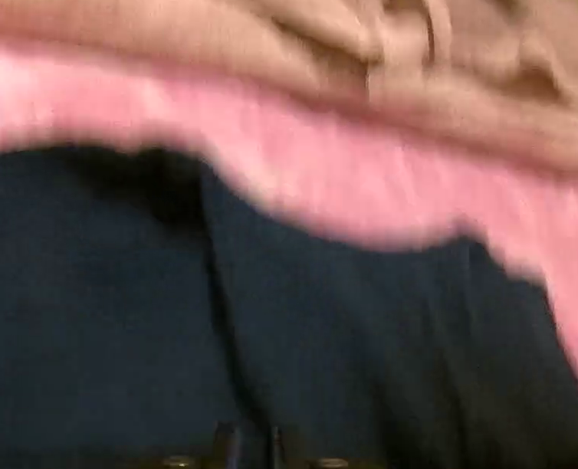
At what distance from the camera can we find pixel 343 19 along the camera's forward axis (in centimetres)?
42.0

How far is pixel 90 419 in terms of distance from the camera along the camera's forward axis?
184 millimetres

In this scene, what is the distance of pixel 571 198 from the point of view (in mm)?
705

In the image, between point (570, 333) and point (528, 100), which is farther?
point (528, 100)

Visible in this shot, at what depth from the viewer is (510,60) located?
1.694ft

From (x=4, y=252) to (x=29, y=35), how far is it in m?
0.194

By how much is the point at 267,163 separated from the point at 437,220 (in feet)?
0.511

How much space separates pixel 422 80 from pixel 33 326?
39.3 cm

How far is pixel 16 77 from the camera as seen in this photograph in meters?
0.309

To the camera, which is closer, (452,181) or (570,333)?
(570,333)

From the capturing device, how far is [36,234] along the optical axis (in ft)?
0.757

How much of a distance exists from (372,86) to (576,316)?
280 millimetres

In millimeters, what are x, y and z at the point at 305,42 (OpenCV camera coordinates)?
(13, -148, 421)

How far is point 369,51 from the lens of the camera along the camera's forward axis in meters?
0.439

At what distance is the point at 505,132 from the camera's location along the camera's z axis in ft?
1.888

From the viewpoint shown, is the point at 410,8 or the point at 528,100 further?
the point at 528,100

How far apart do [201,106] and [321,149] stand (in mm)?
98

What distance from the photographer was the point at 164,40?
374 millimetres

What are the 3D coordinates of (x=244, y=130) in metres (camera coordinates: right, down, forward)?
(-0.030, -0.072, 0.387)

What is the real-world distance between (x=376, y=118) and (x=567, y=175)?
37.1cm

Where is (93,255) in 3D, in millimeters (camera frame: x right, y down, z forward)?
(-86, 8, 241)
